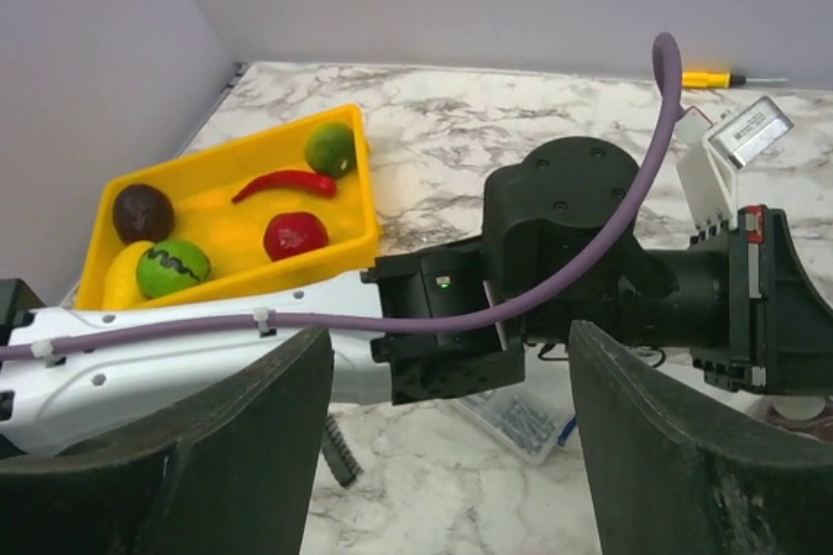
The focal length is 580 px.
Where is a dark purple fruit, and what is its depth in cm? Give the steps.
Pixel: (143, 215)
Opposite edges: (143, 184), (143, 240)
Size in the image = 240 - 184 = 56 px
Physical size: about 7.5 cm
Depth = focal length * physical size / size in the image = 580 * 7.5 / 56 = 77.7 cm
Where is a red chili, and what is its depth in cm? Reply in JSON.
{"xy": [316, 184], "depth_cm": 74.8}
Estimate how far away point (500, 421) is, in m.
0.538
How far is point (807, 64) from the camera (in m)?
0.688
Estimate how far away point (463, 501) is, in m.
0.513
